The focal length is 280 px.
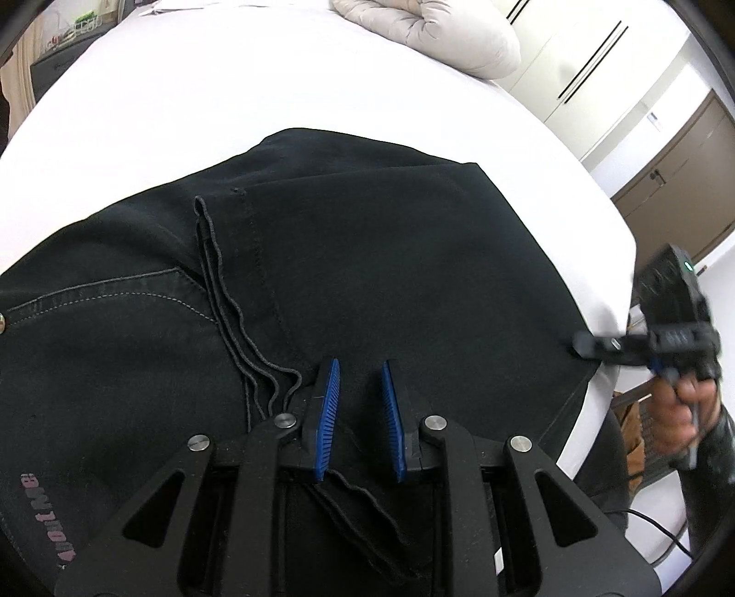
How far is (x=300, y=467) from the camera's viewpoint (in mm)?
68

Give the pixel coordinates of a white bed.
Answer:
[230,91]

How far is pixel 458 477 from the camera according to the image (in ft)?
0.189

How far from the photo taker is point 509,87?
1760 millimetres

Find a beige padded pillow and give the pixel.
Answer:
(436, 32)

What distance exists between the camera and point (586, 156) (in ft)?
5.209

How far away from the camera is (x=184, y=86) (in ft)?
0.898

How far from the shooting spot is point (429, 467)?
0.221 ft

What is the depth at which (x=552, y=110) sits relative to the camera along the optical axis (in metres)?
1.597

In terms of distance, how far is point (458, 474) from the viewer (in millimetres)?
59
